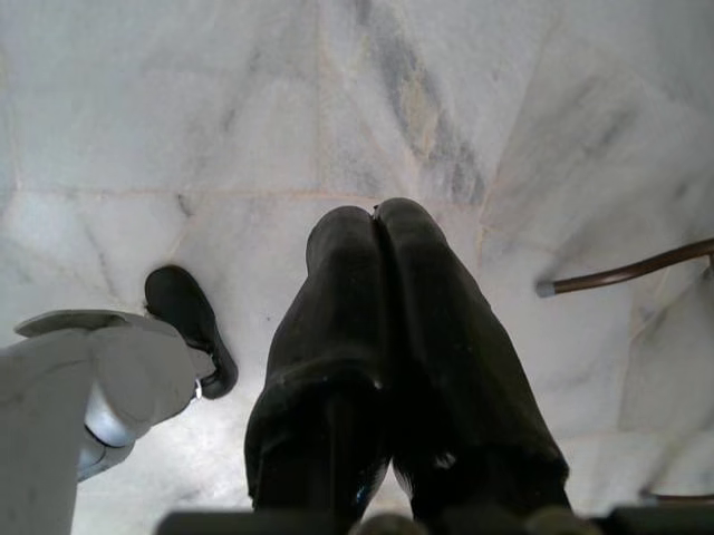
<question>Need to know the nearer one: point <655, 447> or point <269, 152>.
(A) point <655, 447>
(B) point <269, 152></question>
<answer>(B) point <269, 152></answer>
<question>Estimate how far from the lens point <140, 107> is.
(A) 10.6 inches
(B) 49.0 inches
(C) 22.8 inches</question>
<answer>(C) 22.8 inches</answer>
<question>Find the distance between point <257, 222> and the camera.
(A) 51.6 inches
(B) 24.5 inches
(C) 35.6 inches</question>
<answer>(B) 24.5 inches</answer>
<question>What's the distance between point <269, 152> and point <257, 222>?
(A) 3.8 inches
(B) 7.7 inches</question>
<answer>(A) 3.8 inches</answer>
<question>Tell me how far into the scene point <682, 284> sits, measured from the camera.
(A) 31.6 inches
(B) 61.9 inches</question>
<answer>(A) 31.6 inches</answer>
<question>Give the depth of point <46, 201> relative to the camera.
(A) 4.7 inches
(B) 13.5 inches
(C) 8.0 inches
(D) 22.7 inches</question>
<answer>(D) 22.7 inches</answer>
